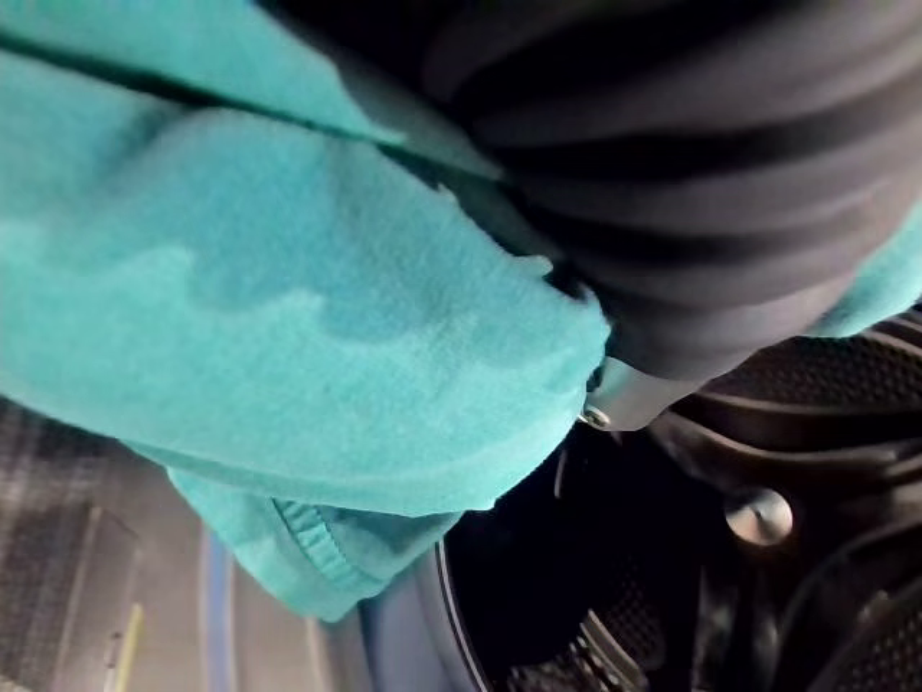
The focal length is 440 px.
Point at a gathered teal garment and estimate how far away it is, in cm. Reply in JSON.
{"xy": [241, 294], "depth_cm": 5.9}
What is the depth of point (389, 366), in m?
0.067
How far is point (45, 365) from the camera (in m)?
0.061
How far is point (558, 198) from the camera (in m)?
0.064
